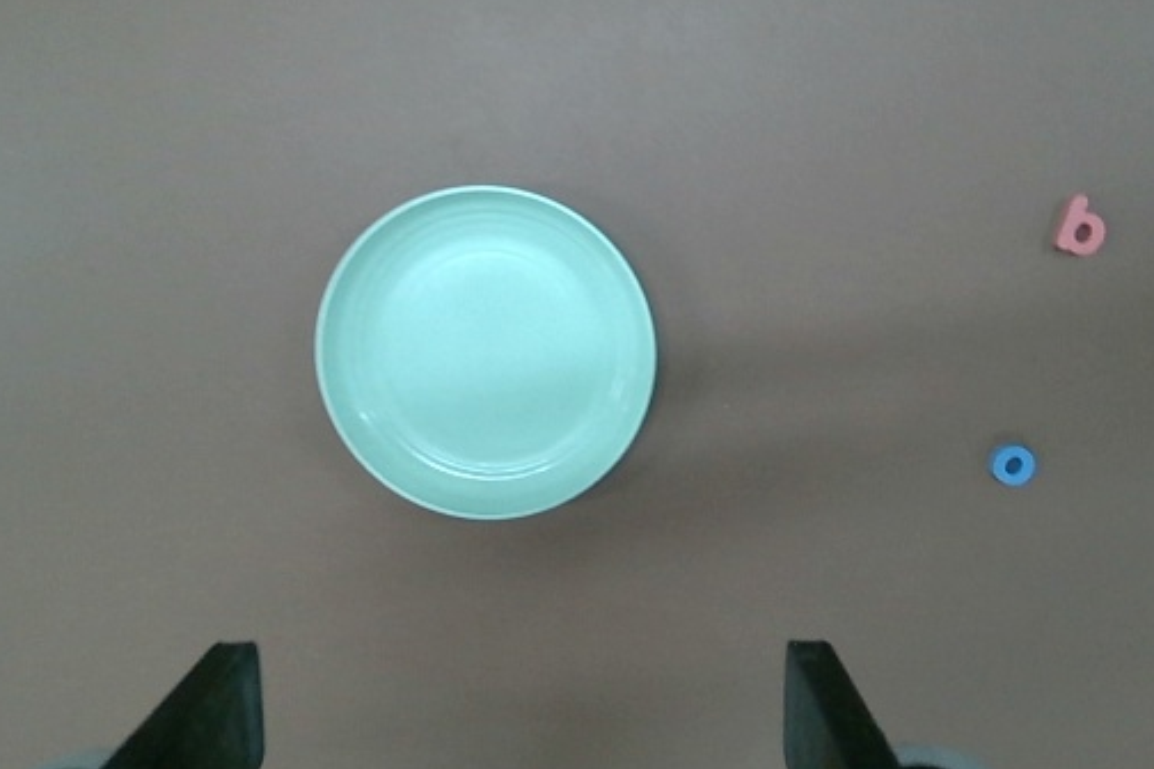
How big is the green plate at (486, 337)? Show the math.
Physical size: about 19.8 cm
Opposite edges: (317, 352), (655, 352)
Size in pixels = 655 - 317 = 338 px
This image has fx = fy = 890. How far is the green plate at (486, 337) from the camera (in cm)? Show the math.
Distance from the camera = focal length * physical size / size in pixels = 890 * 19.8 / 338 = 52.1 cm
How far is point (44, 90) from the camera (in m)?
0.52
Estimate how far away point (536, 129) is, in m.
0.52
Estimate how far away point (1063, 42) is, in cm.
50.5
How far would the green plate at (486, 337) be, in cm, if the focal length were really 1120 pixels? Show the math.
Distance from the camera = focal length * physical size / size in pixels = 1120 * 19.8 / 338 = 65.6 cm
